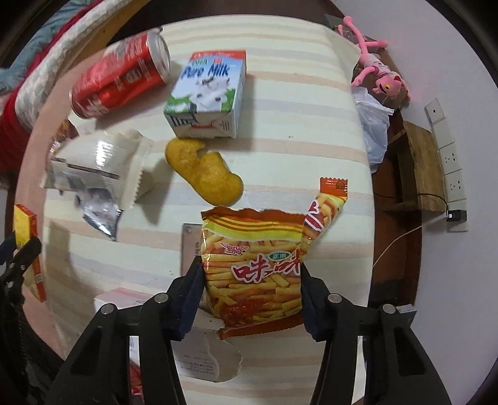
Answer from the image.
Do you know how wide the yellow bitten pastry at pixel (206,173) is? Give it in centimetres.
3 centimetres or so.
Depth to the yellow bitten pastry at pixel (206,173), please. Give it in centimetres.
Close to 12 centimetres.
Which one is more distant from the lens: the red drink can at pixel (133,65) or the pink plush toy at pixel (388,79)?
I think the pink plush toy.
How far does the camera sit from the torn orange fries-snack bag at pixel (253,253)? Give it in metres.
It's about 0.10 metres away.
